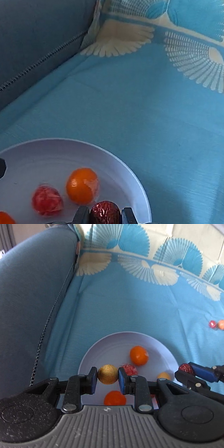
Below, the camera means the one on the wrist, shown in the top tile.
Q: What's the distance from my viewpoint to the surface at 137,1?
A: 539 mm
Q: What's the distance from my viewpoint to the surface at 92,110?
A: 377 mm
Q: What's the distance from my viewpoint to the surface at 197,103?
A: 406 mm
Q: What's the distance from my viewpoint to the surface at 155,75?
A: 461 mm
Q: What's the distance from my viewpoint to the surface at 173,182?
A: 286 mm
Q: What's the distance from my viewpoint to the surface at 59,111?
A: 371 mm
